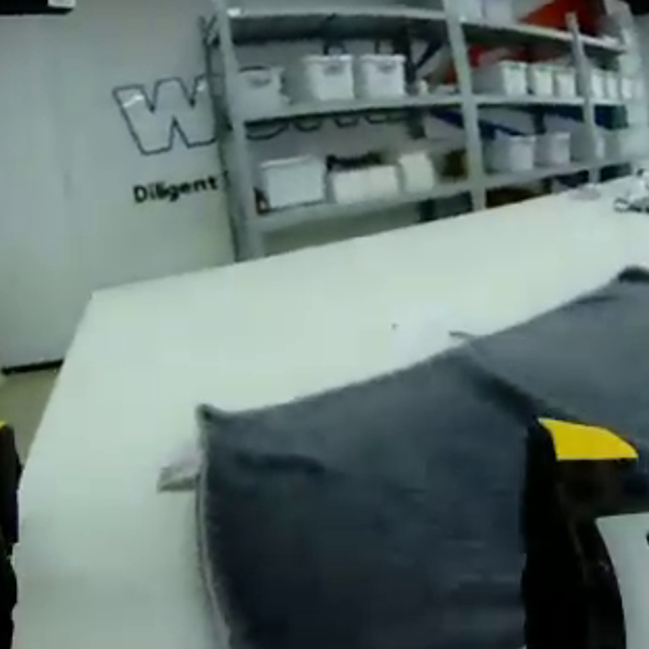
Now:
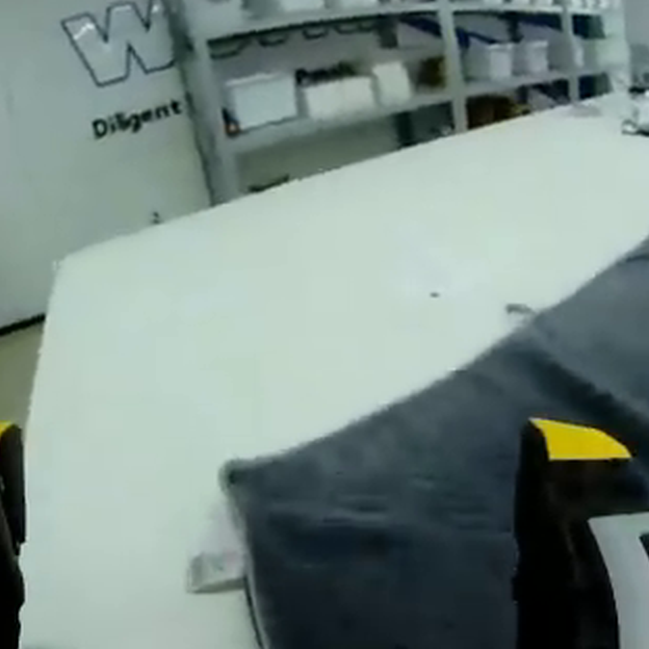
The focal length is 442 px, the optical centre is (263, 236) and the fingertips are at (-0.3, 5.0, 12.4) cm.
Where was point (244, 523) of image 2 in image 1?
[207, 446]
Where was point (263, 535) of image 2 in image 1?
[219, 456]
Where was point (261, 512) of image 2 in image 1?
[221, 443]
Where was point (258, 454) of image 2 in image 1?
[229, 413]
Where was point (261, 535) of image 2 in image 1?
[218, 456]
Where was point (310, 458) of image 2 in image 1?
[266, 416]
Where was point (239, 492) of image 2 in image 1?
[209, 426]
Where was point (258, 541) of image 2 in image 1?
[215, 459]
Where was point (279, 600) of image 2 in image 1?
[221, 494]
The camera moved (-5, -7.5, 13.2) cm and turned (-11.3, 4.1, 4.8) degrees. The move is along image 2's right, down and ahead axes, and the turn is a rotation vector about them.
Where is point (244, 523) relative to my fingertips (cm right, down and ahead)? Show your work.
In image 1: (207, 446)
Lens distortion: too large to triangulate
Depth by eye ≈ 25.1 cm
Right of the camera ≈ -1.3 cm
Down from the camera ≈ 19.2 cm
Offset = (right, down, depth) - fingertips = (-1.3, 19.2, 25.1) - (-0.3, 5.0, 12.4) = (-1.0, 14.2, 12.7) cm
Between the fingers? no
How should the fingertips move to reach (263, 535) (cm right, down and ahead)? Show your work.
In image 1: (219, 456)
Lens distortion: too large to triangulate
Depth by eye ≈ 24.3 cm
Right of the camera ≈ 0.0 cm
Down from the camera ≈ 19.7 cm
Offset = (right, down, depth) - fingertips = (0.0, 19.7, 24.3) - (-0.3, 5.0, 12.4) = (0.3, 14.7, 11.9) cm
Between the fingers? no
